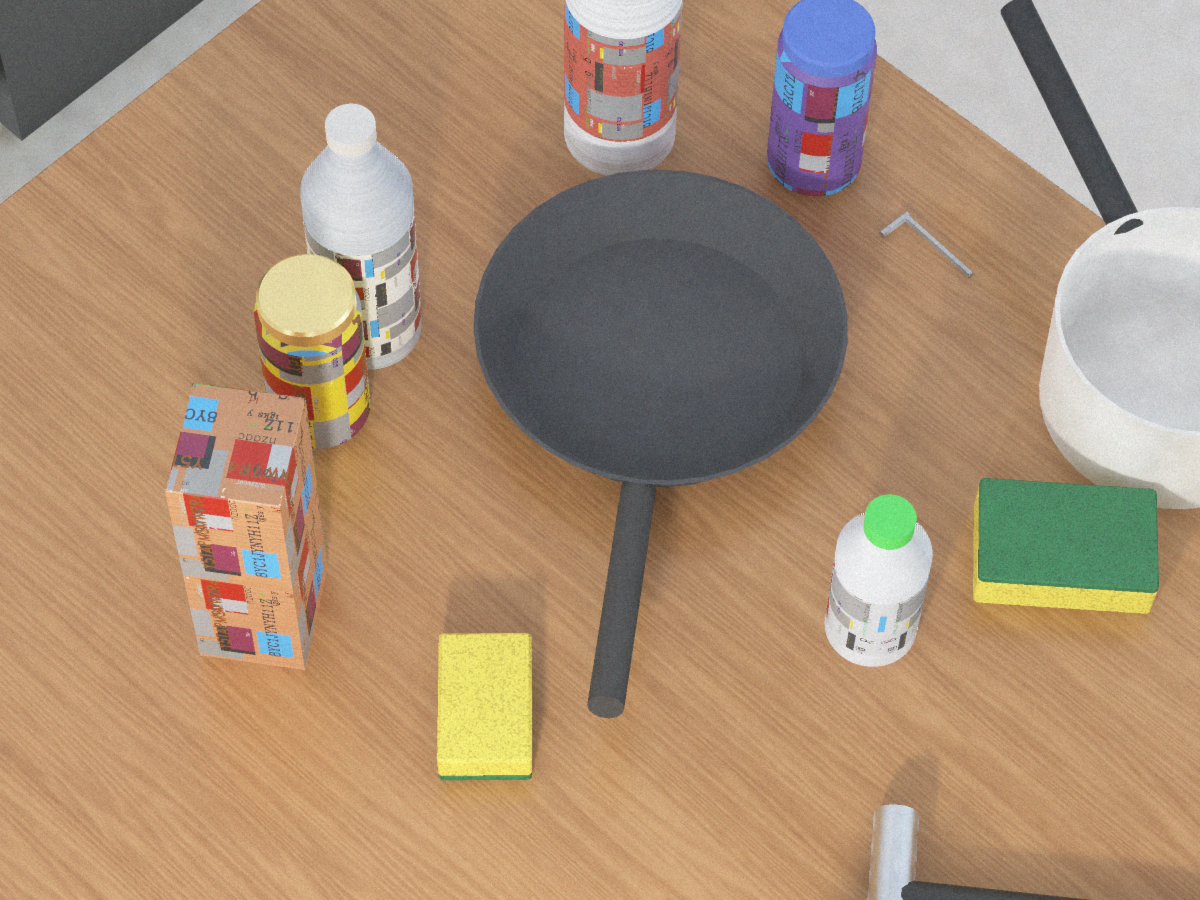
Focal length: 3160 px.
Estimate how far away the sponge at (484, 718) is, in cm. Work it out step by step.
Real size ≈ 9.0 cm
Edges: (484, 633), (484, 779)
Size in the image = 779 - 633 = 146 px
Depth = focal length · real size / size in the image = 3160 · 9.0 / 146 = 194.8 cm
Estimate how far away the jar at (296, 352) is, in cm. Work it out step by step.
Real size ≈ 6.4 cm
Edges: (260, 358), (364, 343)
Size in the image = √((364 - 260)² + (358 - 343)²) = 105 px
Depth = focal length · real size / size in the image = 3160 · 6.4 / 105 = 192.6 cm
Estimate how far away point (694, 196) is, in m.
2.085
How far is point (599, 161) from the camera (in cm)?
212.2
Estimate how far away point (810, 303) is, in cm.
205.7
